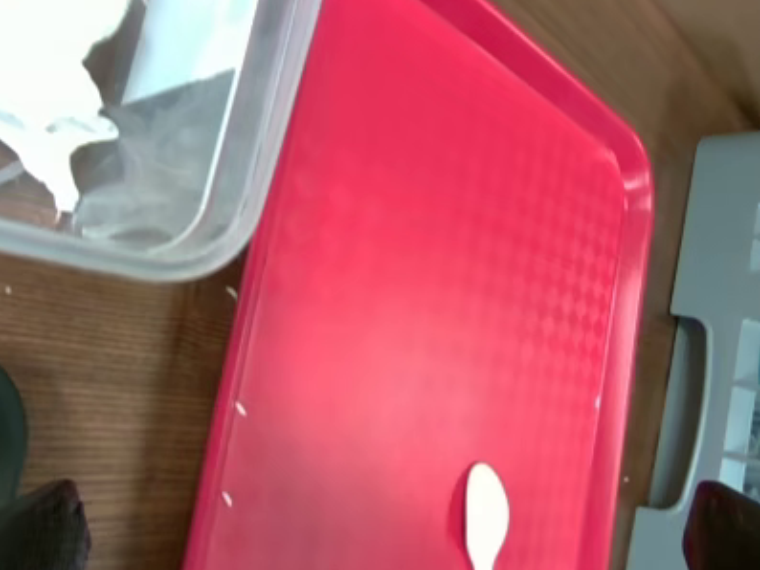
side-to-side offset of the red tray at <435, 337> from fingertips right 22 millimeters
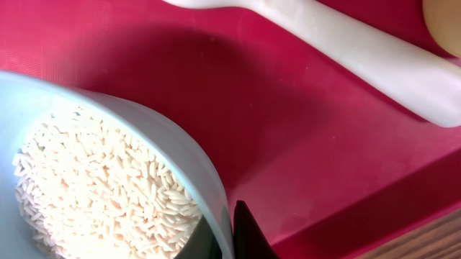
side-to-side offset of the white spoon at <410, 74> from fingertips right 70 millimeters
